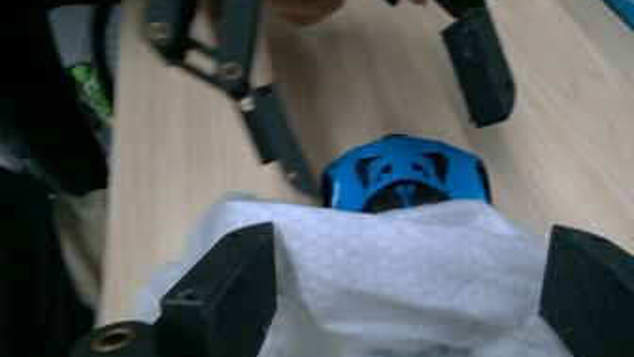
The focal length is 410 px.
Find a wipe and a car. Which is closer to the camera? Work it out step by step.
Wipe: at (404, 305), depth ≈ 9.6 cm
Car: at (404, 170), depth ≈ 16.3 cm
Comparison: 9.6 < 16.3
Closer: wipe
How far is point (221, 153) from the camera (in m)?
0.203
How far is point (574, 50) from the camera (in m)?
0.230
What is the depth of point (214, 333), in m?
0.064
